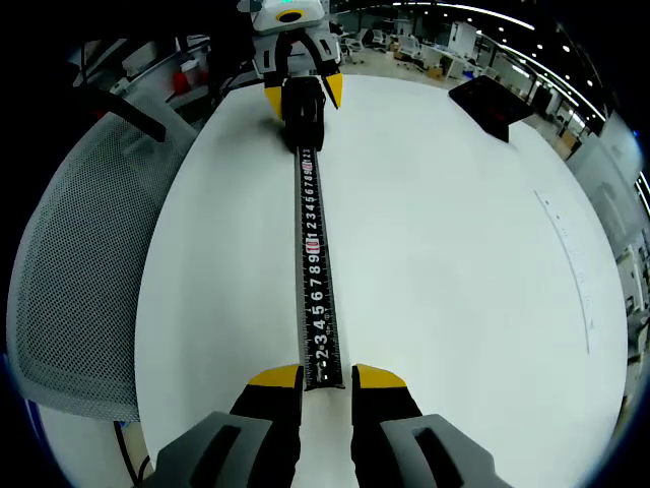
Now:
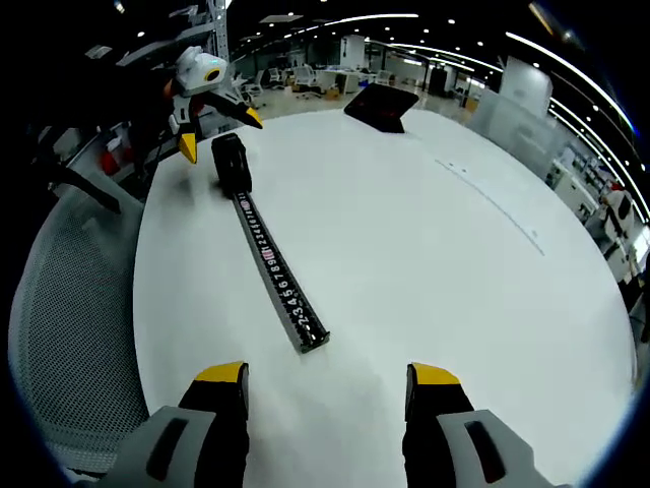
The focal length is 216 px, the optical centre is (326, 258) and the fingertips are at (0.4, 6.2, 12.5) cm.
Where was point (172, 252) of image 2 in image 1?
[211, 196]
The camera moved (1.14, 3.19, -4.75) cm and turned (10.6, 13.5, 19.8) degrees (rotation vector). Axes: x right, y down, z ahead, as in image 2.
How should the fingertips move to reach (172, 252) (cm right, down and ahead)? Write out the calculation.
Match in image 1: (211, 196)
Lens distortion: too large to triangulate
Estimated depth: about 22.2 cm
Right of the camera: about -19.6 cm
Down from the camera: about -0.8 cm
From the fingertips = (right, down, depth) - fingertips = (-19.6, -0.8, 22.2) - (0.4, 6.2, 12.5) = (-20.0, -7.0, 9.7) cm
Between the fingers? no
